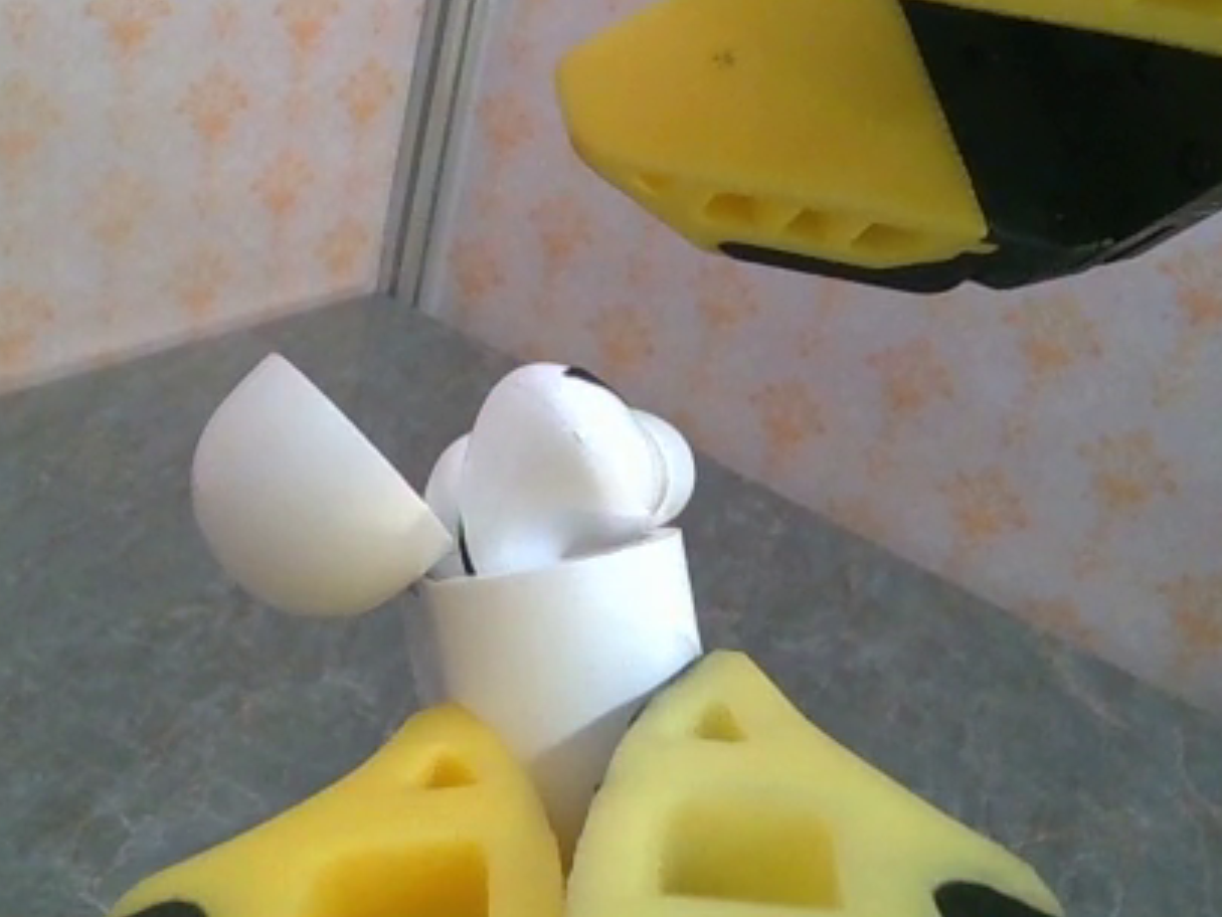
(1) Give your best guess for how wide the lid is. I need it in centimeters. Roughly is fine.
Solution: 2
